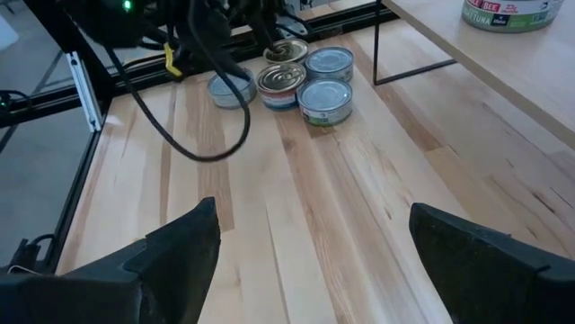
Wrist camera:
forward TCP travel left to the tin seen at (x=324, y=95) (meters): 0.370
